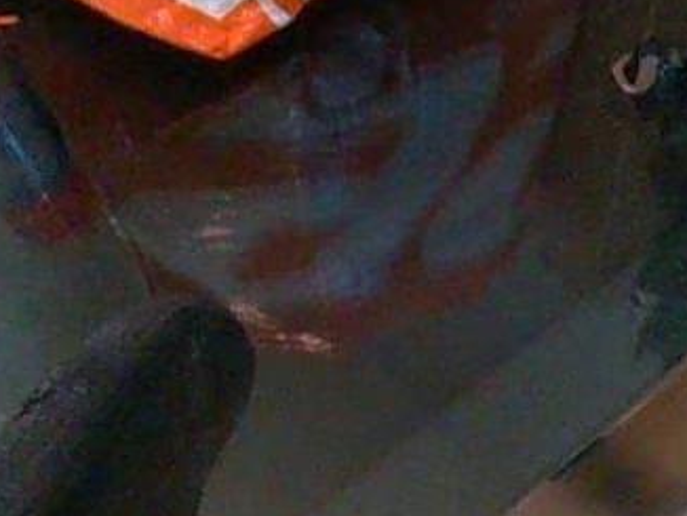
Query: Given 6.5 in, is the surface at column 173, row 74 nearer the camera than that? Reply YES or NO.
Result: NO
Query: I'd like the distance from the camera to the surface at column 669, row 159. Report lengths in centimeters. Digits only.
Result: 29.3
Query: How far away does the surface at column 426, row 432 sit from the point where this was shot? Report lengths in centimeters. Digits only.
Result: 25.6
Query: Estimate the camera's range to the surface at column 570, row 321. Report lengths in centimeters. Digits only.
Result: 26.7
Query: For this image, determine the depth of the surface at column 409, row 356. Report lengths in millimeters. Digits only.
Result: 270
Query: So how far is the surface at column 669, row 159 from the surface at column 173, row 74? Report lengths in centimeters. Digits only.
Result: 19.1
